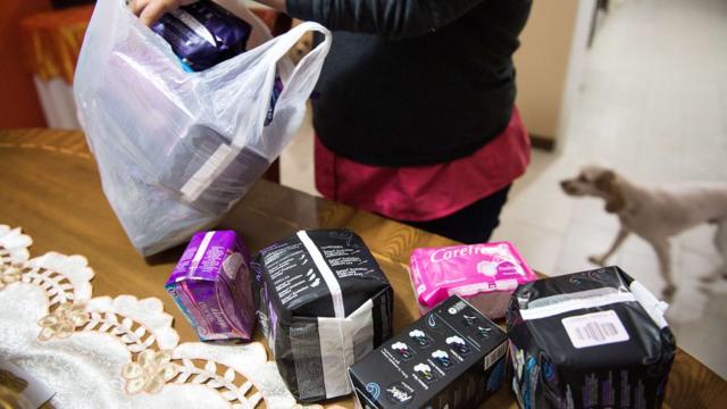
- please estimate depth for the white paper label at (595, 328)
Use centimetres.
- 66.8 centimetres.
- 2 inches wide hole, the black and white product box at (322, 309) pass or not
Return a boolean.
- False
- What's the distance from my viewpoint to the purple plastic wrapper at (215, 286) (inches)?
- 30.3 inches.
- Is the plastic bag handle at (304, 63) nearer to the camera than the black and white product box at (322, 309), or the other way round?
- The black and white product box.
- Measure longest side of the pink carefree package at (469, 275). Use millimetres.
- 145 millimetres.
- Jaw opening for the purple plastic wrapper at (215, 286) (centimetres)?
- 9.1 centimetres.
